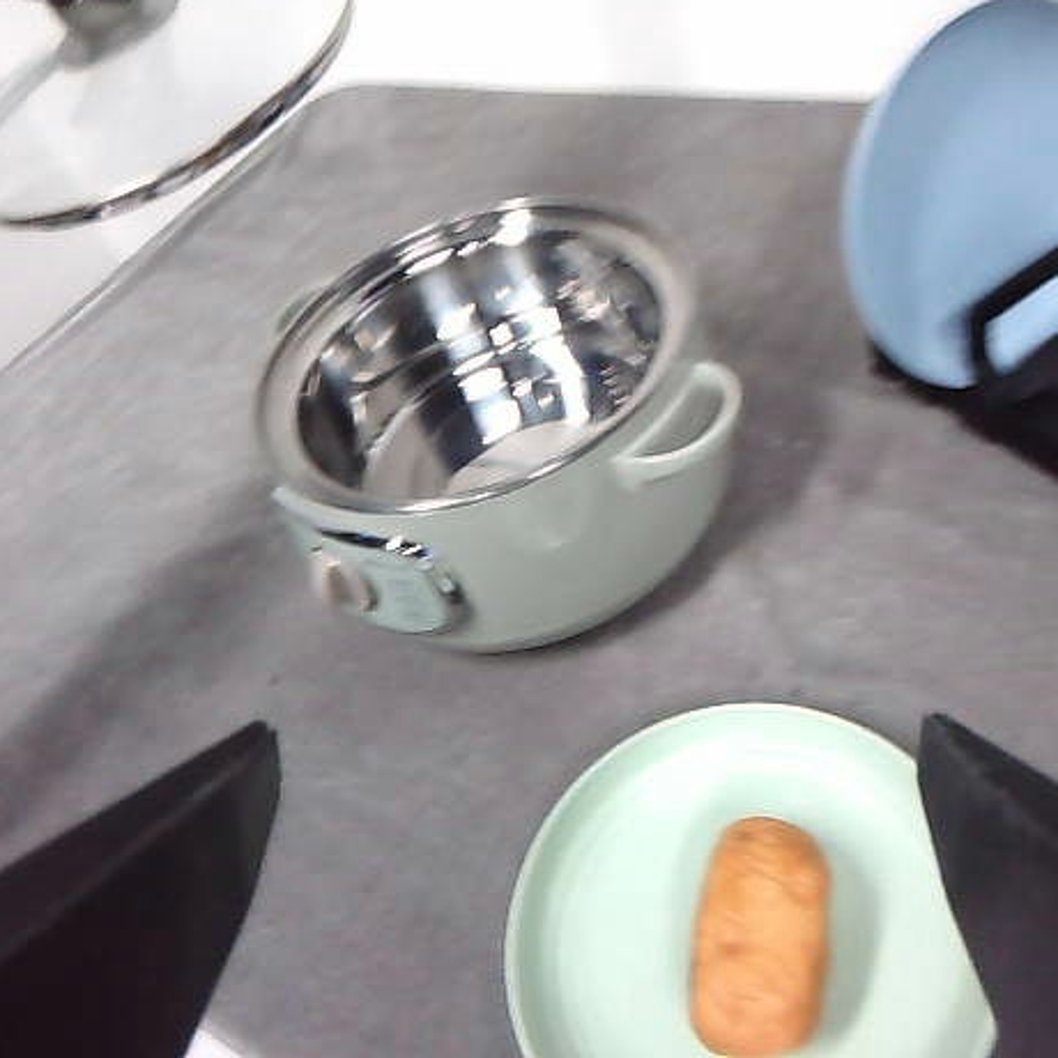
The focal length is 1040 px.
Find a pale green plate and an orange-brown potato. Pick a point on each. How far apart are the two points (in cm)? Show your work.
Pale green plate: pixel (596, 955), depth ≈ 44.7 cm
Orange-brown potato: pixel (760, 944), depth ≈ 39.6 cm
Difference in the image plane ≈ 6.7 cm
Depth difference = 44.7 - 39.6 = 5.1 cm
Distance = sqrt(difference in the image plane^2 + depth difference^2) = sqrt(6.7^2 + 5.1^2) = 8.4 cm
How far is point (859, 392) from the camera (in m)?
0.637
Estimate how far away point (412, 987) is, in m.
0.465
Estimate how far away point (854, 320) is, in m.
0.680
